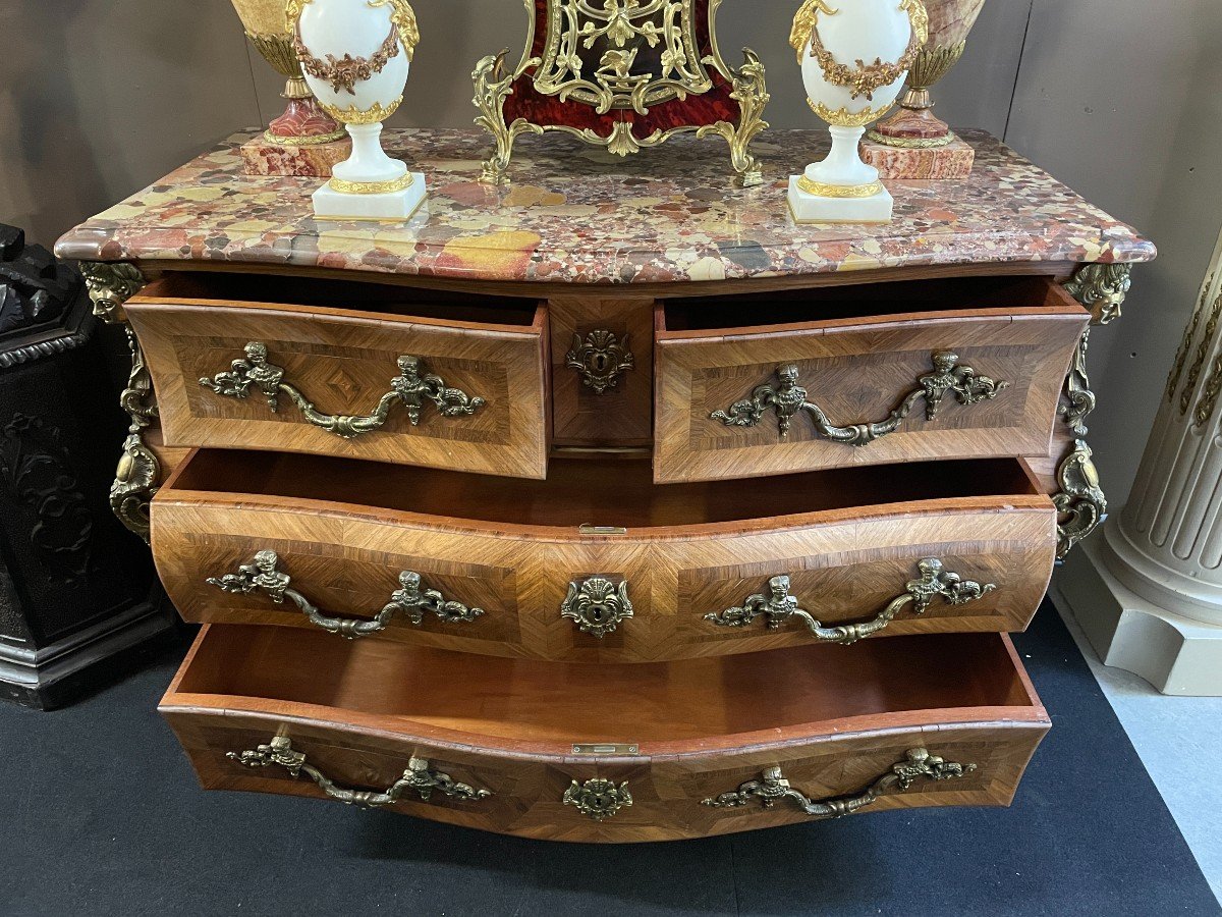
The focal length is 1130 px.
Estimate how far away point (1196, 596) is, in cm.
185.4
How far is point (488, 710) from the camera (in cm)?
155.1
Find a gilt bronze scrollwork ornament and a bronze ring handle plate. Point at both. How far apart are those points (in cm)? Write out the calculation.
Gilt bronze scrollwork ornament: pixel (1081, 402), depth ≈ 136.8 cm
Bronze ring handle plate: pixel (863, 433), depth ≈ 130.4 cm
Difference in the image plane ≈ 28.1 cm
Depth difference = 136.8 - 130.4 = 6.4 cm
Straight-line distance = sqrt(difference in the image plane^2 + depth difference^2) = sqrt(28.1^2 + 6.4^2) = 28.8 cm
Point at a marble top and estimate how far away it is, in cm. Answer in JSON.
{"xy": [606, 218], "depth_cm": 135.3}
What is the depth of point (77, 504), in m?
1.825
